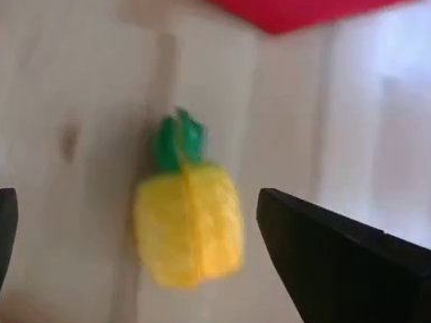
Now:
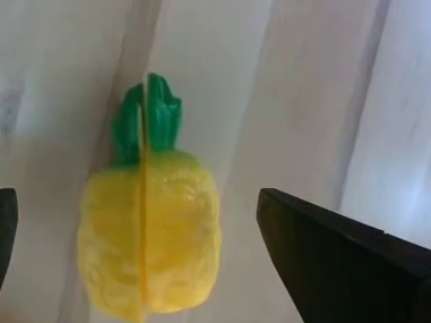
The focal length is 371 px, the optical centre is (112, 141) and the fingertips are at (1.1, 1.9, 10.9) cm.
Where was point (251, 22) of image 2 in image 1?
[239, 70]
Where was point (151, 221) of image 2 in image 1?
[197, 208]
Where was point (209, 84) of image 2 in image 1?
[216, 114]
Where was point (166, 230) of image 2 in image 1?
[208, 213]
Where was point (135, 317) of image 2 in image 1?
[188, 281]
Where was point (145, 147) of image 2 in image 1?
[183, 157]
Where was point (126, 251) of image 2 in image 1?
[180, 230]
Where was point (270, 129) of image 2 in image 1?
[262, 146]
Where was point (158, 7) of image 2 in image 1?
[173, 60]
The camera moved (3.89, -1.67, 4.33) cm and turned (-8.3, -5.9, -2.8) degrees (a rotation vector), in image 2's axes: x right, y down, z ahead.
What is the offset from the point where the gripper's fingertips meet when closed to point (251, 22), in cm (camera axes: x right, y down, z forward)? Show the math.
In image 1: (239, 70)
Lens distortion: small
Corrected for the turn = (239, 70) rotated by (8.3, 5.9, 2.8) degrees = (295, 16)
Parallax in x = 295 − 251 = 44 px
Pixels from centre = 295 − 112 = 183 px
Depth = (focal length × move right − pixels from centre × move ahead) ÷ parallax = (371 × 3.89 − 183 × 4.33) ÷ 44 = (1443.19 − 792.39) ÷ 44 = 650.8 ÷ 44 = 14.8 cm
Right of the camera = (x − centre x) × depth ÷ focal length = (251 − 112) × 14.8 ÷ 371 = 5.5 cm
Down from the camera = (y − centre y) × depth ÷ focal length = (22 − 141) × 14.8 ÷ 371 = -4.7 cm
Offset = (right, down, depth) − fingertips = (5.5, -4.7, 14.8) − (1.1, 1.9, 10.9) = (4.4, -6.6, 3.9) cm
Between the fingers? no
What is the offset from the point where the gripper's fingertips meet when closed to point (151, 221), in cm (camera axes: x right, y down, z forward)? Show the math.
In image 1: (197, 208)
Lens distortion: small
Corrected for the turn = (197, 208) rotated by (8.3, 5.9, 2.8) degrees = (234, 160)
Parallax in x = 234 − 151 = 83 px
Pixels from centre = 234 − 112 = 122 px
Depth = (focal length × move right − pixels from centre × move ahead) ÷ parallax = (371 × 3.89 − 122 × 4.33) ÷ 83 = (1443.19 − 528.26) ÷ 83 = 914.93 ÷ 83 = 11.0 cm
Right of the camera = (x − centre x) × depth ÷ focal length = (151 − 112) × 11.0 ÷ 371 = 1.2 cm
Down from the camera = (y − centre y) × depth ÷ focal length = (221 − 141) × 11.0 ÷ 371 = 2.4 cm
Offset = (right, down, depth) − fingertips = (1.2, 2.4, 11.0) − (1.1, 1.9, 10.9) = (0.1, 0.5, 0.1) cm
Between the fingers? yes
